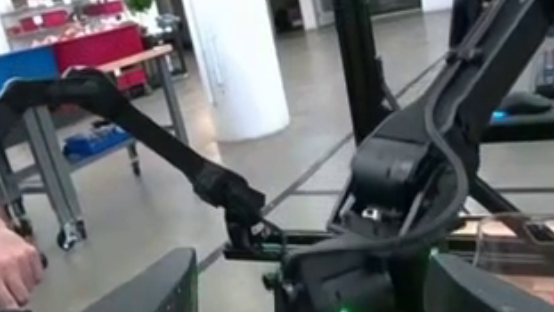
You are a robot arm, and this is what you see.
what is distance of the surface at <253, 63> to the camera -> 420 centimetres.
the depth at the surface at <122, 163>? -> 490 centimetres.
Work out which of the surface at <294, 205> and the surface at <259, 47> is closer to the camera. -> The surface at <294, 205>.
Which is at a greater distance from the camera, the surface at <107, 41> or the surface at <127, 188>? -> The surface at <127, 188>.
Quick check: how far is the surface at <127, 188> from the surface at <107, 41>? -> 117 centimetres.
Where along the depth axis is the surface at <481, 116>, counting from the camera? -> 41 centimetres.
